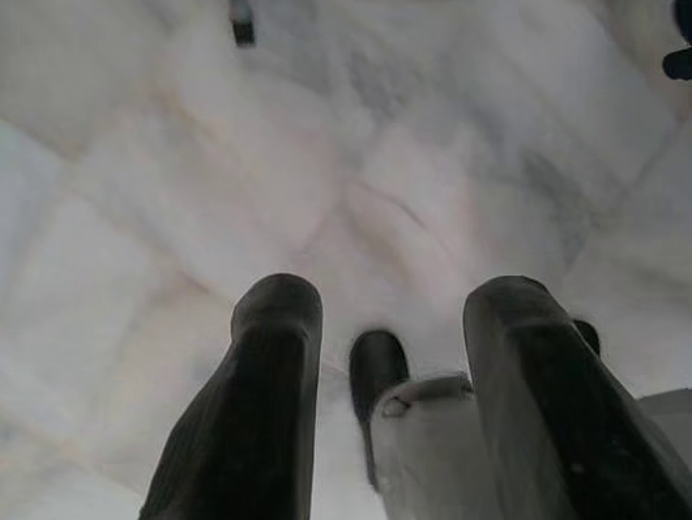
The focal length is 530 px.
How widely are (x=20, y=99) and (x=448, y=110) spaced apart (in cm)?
50.4

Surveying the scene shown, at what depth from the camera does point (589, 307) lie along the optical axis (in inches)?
24.93

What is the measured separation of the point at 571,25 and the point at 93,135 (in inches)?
23.28

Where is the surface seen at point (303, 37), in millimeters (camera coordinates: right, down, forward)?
(-50, -264, 635)

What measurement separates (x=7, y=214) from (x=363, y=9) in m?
0.48

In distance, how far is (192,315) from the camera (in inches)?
24.47

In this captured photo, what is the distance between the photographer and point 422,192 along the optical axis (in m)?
0.63

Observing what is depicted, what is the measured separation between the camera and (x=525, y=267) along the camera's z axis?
632 mm

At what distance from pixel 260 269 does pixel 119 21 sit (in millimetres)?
335

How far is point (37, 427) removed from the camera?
2.015 feet

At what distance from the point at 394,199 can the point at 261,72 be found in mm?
218

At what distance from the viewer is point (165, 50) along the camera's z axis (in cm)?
62.9

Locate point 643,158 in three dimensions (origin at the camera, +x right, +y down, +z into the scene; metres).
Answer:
(0.366, -0.124, 0.642)

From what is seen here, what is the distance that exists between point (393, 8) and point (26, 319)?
0.57 m

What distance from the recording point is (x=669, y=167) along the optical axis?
64.2 centimetres

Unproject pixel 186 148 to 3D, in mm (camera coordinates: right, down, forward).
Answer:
(-188, -130, 627)

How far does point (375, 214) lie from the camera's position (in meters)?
0.63

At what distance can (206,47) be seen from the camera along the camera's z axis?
2.069 ft
